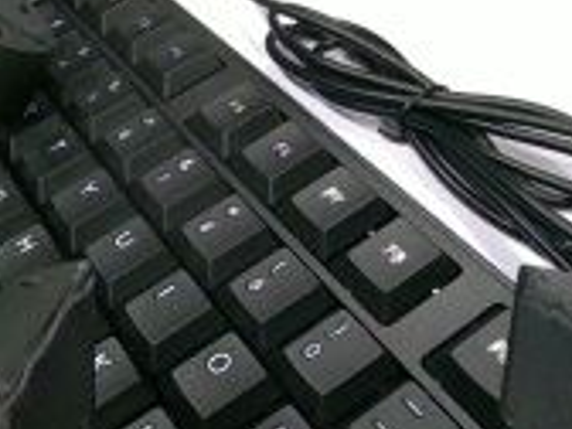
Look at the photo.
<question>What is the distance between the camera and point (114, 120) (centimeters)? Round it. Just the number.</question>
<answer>18</answer>
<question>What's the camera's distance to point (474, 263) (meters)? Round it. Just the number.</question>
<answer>0.15</answer>
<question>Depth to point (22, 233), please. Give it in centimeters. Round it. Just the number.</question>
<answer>16</answer>
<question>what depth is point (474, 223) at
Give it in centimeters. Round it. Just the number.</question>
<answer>18</answer>
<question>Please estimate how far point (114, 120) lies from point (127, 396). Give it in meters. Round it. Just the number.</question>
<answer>0.08</answer>
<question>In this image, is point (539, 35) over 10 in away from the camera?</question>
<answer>no</answer>
